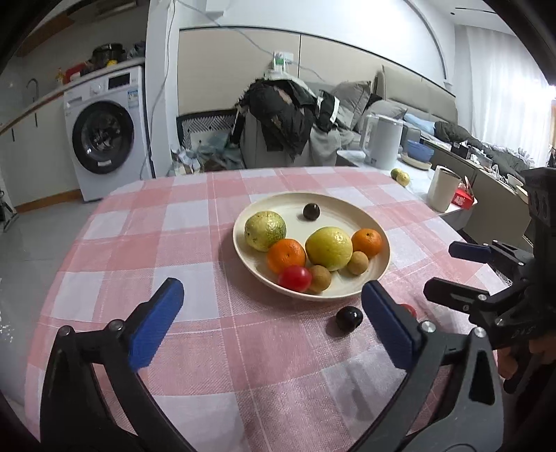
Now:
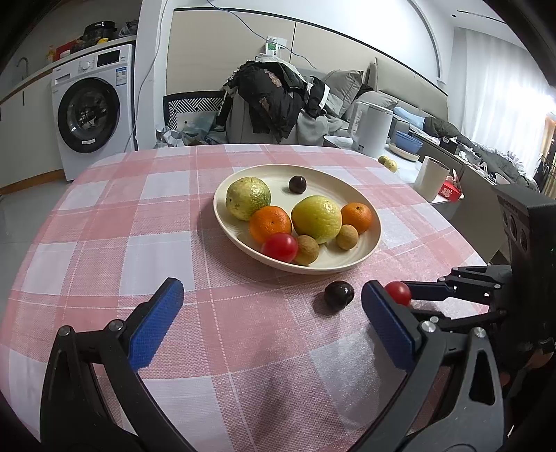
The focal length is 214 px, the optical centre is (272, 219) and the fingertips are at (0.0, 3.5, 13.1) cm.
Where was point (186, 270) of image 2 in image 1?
[209, 299]
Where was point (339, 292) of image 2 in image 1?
[349, 316]
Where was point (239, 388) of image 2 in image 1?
[259, 402]
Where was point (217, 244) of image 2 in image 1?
[238, 275]
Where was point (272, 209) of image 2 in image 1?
[288, 242]
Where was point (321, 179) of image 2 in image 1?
[334, 204]
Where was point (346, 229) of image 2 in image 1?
[357, 256]
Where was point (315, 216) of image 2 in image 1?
[327, 247]
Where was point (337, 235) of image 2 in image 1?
[348, 263]
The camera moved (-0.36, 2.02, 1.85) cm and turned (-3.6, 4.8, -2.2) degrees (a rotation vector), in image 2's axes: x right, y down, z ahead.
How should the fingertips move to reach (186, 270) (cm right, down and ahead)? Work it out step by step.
Same point in image 1: (209, 299)
Lens distortion: too large to triangulate
Depth ≈ 18.8 cm
Right of the camera ≈ -8.2 cm
Down from the camera ≈ 4.9 cm
Offset = (right, down, depth) - fingertips = (-8.2, 4.9, 18.8) - (0.0, 3.5, 13.1) = (-8.2, 1.4, 5.7) cm
Between the fingers? no
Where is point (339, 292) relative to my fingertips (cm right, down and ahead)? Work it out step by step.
Same point in image 1: (349, 316)
Lens distortion: too large to triangulate
Depth ≈ 16.6 cm
Right of the camera ≈ 5.6 cm
Down from the camera ≈ 6.1 cm
Offset = (right, down, depth) - fingertips = (5.6, 6.1, 16.6) - (0.0, 3.5, 13.1) = (5.6, 2.6, 3.5) cm
Between the fingers? no
